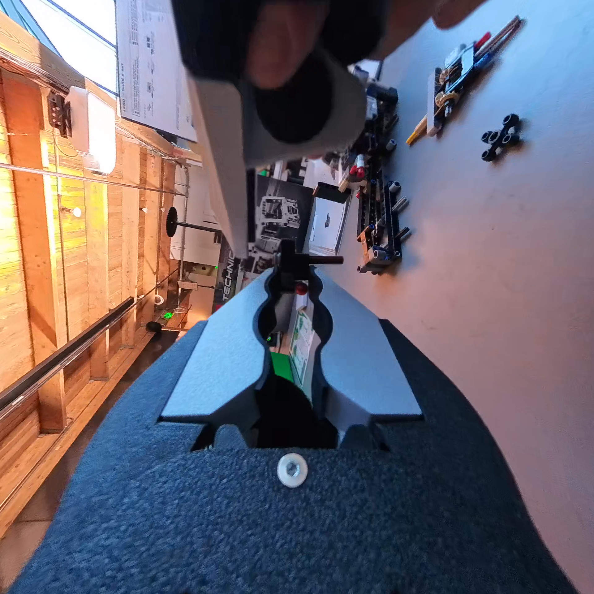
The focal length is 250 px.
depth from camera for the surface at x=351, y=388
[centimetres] 7.0 centimetres
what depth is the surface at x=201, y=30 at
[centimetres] 6.3 centimetres
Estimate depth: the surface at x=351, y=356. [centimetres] 8.0 centimetres
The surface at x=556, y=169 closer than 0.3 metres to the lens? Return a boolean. true
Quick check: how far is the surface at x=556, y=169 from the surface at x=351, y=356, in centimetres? 13.7 centimetres
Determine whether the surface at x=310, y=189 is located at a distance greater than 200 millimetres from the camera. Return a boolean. true
